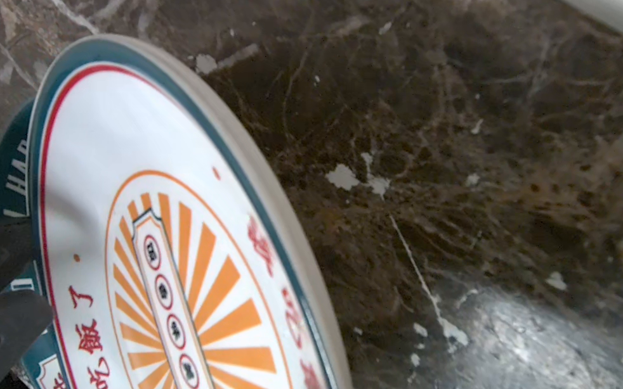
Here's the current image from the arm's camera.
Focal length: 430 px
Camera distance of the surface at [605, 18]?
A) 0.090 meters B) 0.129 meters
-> A)
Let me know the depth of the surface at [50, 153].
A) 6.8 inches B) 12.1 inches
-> A)
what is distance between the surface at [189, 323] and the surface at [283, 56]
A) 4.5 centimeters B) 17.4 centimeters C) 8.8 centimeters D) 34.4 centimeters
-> C)
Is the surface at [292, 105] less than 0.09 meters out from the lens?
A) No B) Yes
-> A)
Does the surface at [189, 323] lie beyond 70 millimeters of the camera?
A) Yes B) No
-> A)
